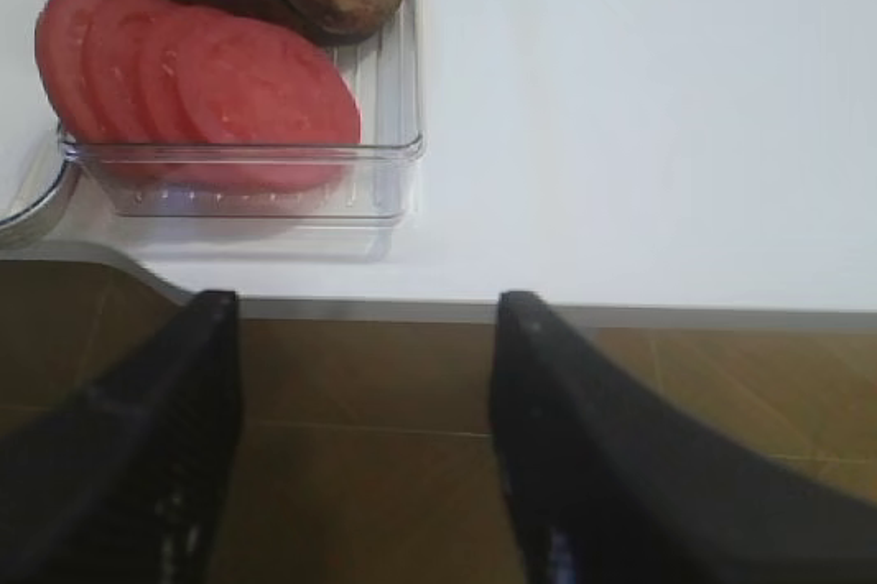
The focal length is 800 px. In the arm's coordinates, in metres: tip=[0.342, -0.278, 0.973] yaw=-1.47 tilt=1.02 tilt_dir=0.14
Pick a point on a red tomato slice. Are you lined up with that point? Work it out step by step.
Red tomato slice: pixel (122, 20)
Going straight down, the gripper lands at: (399, 569)
Error right in the image ≈ -0.102 m
Error up in the image ≈ 0.186 m
Image right, in the arm's axes = (cos(yaw), sin(yaw)) = (cos(-1.47), sin(-1.47)) = (0.101, -0.995)
Image up, in the arm's axes = (-sin(yaw), cos(yaw)) = (0.995, 0.101)
Move = error right * image right + error up * image up = -0.102 * (0.101, -0.995) + 0.186 * (0.995, 0.101) = (0.175, 0.120) m
New position = tip + move = (0.342, -0.278) + (0.175, 0.120) = (0.517, -0.158) m
Length of the move = sqrt(0.175^2 + 0.120^2) = 0.212 m
Lined up (within 0.02 m)? 0.212 >= 0.02, so no
